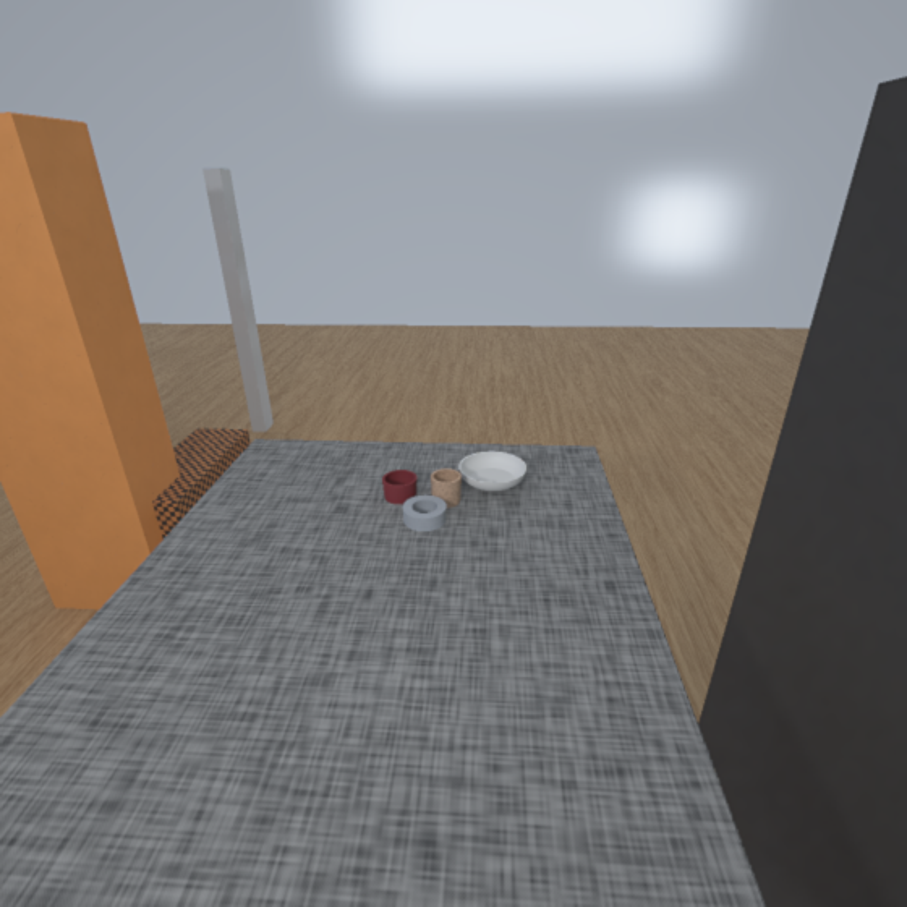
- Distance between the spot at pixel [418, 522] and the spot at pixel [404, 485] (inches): 2.7
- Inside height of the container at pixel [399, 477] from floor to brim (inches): 1.0
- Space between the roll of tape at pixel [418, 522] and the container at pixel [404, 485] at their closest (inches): 0.7
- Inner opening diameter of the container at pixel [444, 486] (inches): 1.3
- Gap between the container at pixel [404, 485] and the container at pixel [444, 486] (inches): 0.8
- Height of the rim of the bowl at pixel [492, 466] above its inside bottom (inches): 0.8
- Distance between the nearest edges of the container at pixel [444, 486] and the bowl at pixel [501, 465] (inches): 0.5
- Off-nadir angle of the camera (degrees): 63
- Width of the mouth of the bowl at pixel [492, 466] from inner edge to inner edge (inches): 3.5
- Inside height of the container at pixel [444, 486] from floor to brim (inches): 1.3
